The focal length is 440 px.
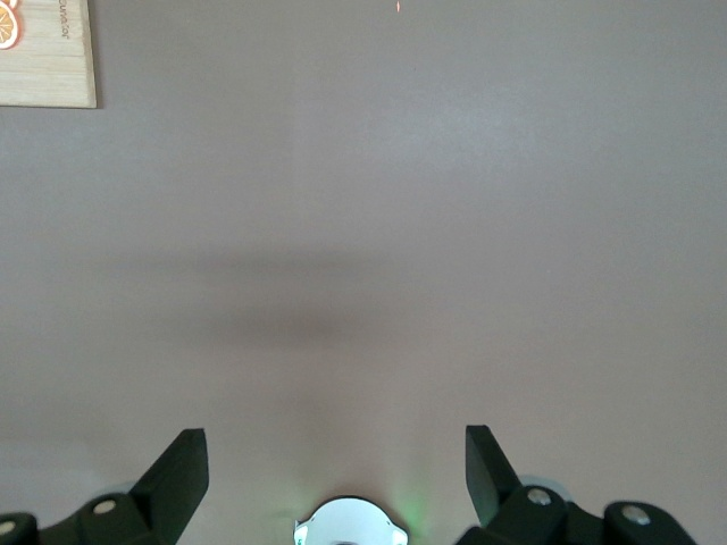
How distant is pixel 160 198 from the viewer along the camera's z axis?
25.33 inches

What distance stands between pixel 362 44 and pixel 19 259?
0.61 m

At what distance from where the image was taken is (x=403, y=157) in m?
0.61

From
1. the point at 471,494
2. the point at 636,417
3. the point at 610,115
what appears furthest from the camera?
the point at 636,417

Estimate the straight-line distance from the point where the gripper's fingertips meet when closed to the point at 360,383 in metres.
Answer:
0.54

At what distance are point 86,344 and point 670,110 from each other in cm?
92.5

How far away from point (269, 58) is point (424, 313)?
0.42 meters

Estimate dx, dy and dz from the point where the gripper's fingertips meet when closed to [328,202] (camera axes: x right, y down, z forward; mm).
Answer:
(-43, -162, 467)

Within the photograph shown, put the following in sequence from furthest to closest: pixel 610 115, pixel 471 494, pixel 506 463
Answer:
1. pixel 610 115
2. pixel 471 494
3. pixel 506 463

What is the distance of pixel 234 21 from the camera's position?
58.7cm

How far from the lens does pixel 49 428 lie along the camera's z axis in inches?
29.06

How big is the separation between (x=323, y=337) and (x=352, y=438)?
0.584ft

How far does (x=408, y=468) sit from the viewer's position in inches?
28.17

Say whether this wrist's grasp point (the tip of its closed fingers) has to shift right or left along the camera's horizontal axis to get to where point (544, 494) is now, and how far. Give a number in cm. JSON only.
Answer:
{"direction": "right", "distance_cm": 5.3}

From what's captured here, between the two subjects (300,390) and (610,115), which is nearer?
(610,115)

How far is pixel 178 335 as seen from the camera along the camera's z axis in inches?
27.11

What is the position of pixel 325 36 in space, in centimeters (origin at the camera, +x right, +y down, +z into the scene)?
(-5.5, -31.8, 58.5)

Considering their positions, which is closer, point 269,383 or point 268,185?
point 268,185

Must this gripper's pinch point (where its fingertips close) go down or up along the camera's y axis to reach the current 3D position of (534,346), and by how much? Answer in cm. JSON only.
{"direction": "down", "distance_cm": 5.0}

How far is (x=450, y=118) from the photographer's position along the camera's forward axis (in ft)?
1.96

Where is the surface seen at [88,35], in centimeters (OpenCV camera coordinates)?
(-38.1, -32.7, 59.6)

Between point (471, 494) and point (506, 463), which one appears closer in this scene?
point (506, 463)

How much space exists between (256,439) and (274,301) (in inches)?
9.50

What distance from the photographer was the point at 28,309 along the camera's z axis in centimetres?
69.3

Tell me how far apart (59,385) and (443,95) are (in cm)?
75.5

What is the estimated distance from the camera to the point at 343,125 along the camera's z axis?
0.61 meters

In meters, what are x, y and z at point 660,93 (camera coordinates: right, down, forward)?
(0.389, -0.239, 0.576)
